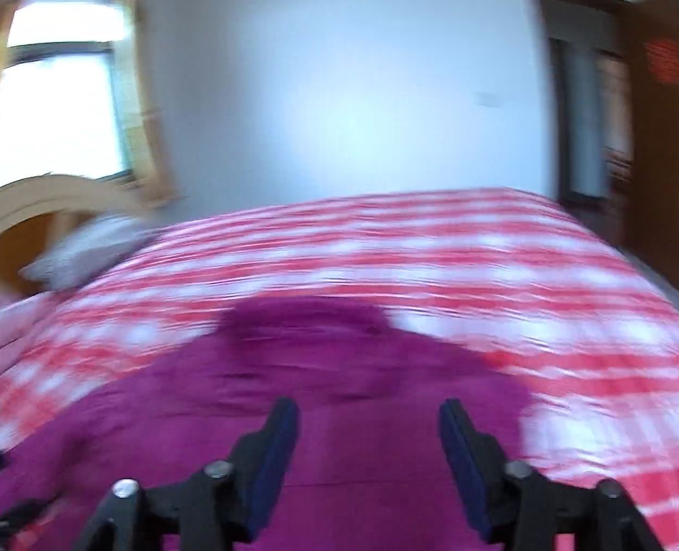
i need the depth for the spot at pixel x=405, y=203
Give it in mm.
1107 millimetres
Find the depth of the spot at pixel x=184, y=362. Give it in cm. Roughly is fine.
37 centimetres
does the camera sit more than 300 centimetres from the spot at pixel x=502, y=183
no
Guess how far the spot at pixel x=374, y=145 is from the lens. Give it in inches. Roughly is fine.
79 inches
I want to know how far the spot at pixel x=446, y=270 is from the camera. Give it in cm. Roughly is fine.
55 centimetres
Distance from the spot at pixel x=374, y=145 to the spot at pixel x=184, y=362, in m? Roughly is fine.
1.92 metres
